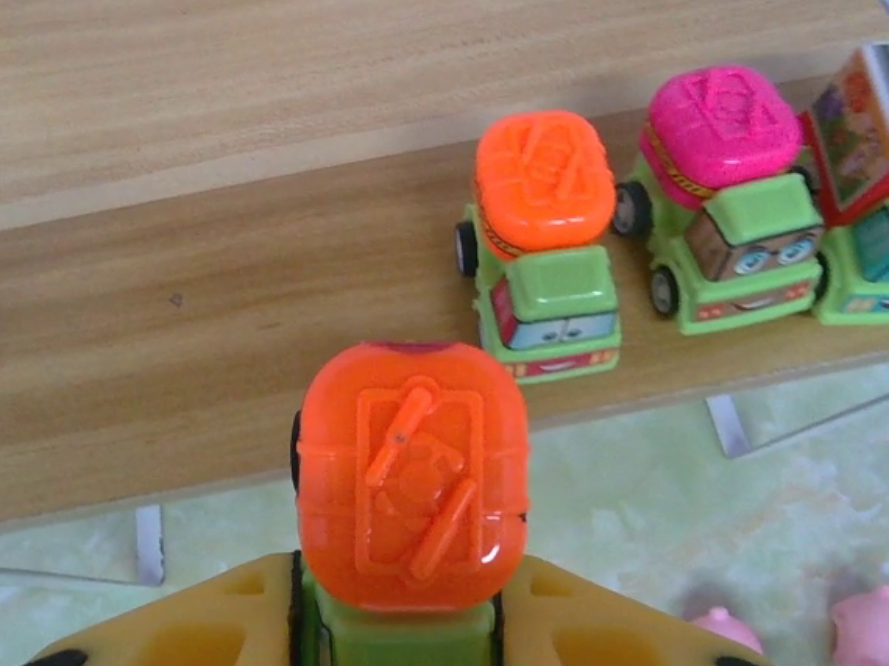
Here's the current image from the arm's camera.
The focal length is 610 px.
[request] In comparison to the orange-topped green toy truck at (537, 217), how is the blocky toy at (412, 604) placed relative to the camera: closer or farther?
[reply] closer
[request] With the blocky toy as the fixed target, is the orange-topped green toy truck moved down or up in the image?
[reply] down
